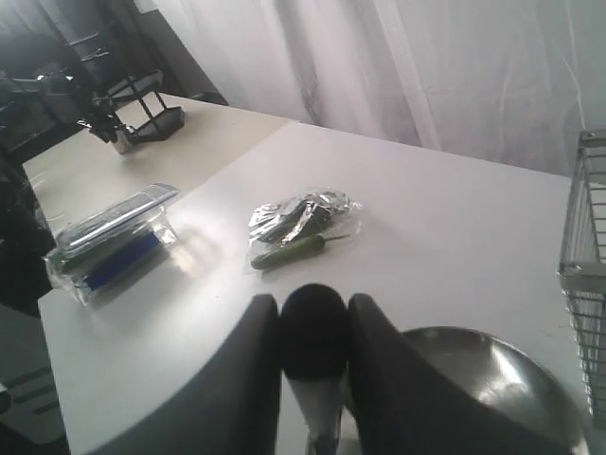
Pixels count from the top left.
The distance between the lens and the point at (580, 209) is 37.6 cm.
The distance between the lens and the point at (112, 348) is 73.6 cm.
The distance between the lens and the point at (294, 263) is 74.5 cm.
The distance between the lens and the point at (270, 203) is 93.6 cm.
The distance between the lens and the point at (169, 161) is 133.8 cm.
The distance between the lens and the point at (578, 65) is 69.4 cm.
